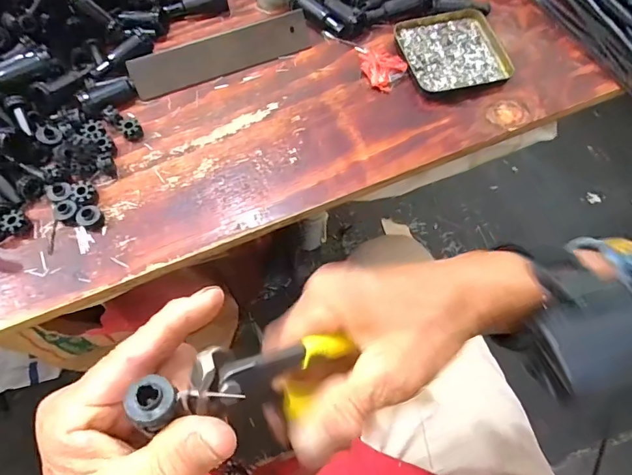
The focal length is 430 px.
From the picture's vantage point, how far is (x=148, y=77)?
0.41 m

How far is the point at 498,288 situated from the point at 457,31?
0.33 metres

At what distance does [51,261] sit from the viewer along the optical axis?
34.2cm

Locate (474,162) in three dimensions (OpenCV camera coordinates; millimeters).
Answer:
(172, -81, 471)

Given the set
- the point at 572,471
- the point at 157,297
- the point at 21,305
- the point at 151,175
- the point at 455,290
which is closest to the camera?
the point at 455,290

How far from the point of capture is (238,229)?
0.35 m

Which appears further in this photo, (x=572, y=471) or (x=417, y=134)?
(x=572, y=471)

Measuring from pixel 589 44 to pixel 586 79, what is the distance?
0.04 m

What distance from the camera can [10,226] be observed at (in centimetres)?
34.3

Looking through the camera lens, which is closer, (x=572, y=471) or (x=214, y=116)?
(x=214, y=116)

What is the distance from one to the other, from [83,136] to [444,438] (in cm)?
42.8

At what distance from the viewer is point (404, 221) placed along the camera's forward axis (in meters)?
1.16

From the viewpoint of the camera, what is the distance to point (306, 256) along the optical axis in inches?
44.97

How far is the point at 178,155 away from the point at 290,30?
0.17m

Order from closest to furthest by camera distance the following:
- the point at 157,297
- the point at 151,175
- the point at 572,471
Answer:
the point at 151,175, the point at 157,297, the point at 572,471

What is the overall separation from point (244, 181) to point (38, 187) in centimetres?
17.2

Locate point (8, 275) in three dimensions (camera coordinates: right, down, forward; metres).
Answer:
(-0.239, 0.030, 0.337)

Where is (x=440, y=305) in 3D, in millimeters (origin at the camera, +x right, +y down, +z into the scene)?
(60, 32, 209)

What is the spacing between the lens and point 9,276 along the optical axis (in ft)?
1.11

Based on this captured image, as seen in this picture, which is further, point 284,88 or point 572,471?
point 572,471

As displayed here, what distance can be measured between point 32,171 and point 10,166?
1.6cm

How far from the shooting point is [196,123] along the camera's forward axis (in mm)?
402

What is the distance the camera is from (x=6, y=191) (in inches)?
14.00
